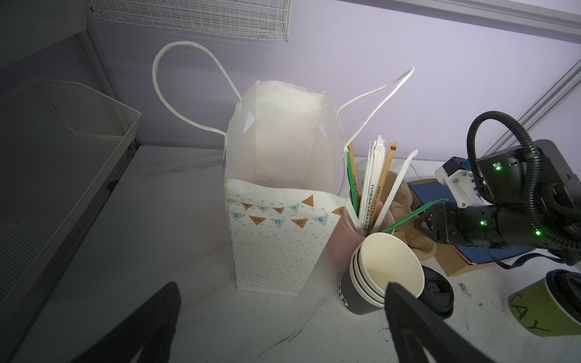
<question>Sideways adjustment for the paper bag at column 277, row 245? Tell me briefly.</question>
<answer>Looks like 1.1 cm to the left.</answer>
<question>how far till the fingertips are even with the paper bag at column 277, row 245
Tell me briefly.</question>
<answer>Close to 12.3 cm.</answer>
